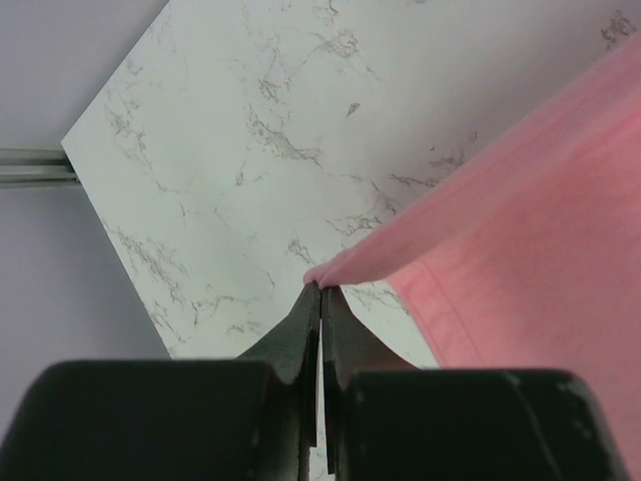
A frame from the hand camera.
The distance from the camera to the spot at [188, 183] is 34.8 cm.
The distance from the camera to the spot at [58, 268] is 40.6 cm.
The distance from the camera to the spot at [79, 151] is 40.4 cm.
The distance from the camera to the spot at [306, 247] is 30.7 cm.
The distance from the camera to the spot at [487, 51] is 23.0 cm.
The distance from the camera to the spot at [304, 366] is 7.7 cm.
